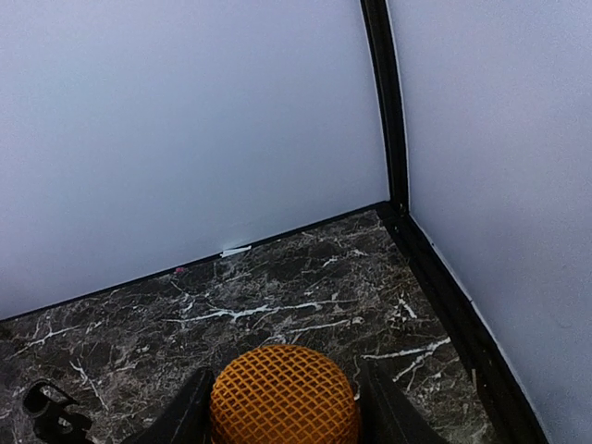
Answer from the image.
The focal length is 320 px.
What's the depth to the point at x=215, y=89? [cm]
44.6 cm

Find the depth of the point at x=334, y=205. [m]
0.609 m

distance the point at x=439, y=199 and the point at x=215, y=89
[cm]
38.6 cm

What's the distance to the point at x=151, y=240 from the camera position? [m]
0.587 m

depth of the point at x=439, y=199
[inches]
18.1 in

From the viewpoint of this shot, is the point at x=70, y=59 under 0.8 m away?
yes

